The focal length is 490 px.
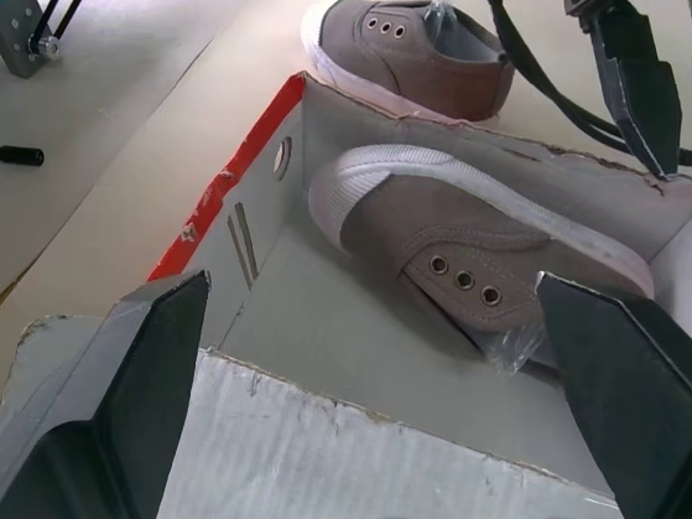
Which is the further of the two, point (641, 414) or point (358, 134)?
point (358, 134)

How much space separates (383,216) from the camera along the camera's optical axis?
224mm

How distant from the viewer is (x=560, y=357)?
97 mm

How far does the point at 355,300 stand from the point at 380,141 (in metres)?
0.082

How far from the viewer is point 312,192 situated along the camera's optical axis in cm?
24.4

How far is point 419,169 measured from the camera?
0.218 meters

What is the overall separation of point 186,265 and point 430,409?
13.0 centimetres

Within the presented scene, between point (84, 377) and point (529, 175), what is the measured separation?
0.207m

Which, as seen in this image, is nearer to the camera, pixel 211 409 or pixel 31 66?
pixel 211 409

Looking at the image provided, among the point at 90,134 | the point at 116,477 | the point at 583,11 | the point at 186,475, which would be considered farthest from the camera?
the point at 90,134

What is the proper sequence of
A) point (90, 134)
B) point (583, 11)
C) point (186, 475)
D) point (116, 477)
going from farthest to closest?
point (90, 134)
point (583, 11)
point (186, 475)
point (116, 477)

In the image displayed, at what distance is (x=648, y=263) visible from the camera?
235mm

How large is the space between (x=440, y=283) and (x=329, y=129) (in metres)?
0.093

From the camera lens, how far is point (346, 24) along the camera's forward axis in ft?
1.081

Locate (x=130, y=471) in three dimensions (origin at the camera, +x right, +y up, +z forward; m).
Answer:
(-0.030, -0.029, 0.066)

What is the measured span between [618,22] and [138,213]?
0.834ft

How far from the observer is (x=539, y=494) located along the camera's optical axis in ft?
0.447

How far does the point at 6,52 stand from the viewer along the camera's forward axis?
12.73 inches

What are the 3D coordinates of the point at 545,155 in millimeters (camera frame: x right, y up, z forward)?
(89, 47, 220)

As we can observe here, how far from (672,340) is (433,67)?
261 millimetres

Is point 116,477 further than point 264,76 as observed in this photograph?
No

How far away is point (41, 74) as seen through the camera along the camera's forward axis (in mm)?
343

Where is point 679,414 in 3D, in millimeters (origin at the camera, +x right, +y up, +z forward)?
(44, -21, 65)
